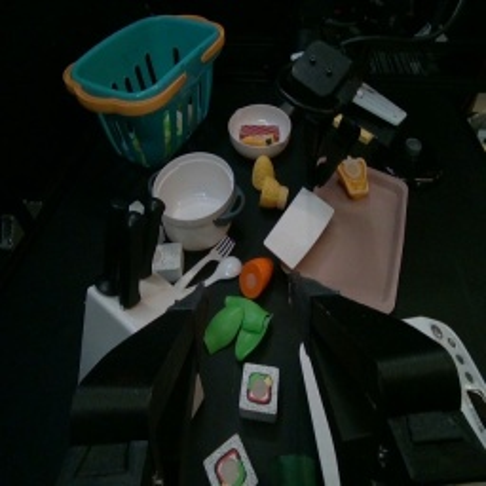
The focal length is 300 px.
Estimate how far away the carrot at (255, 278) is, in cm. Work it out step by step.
Actual size ≈ 4.1 cm
Edge pixels: (240, 278), (270, 278)
Apparent size = 270 - 240 = 30 px
Distance from the camera = focal length × actual size / apparent size = 300 × 4.1 / 30 = 41.0 cm
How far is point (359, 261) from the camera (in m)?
0.43
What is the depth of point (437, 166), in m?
0.52
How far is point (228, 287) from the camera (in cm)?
42.7
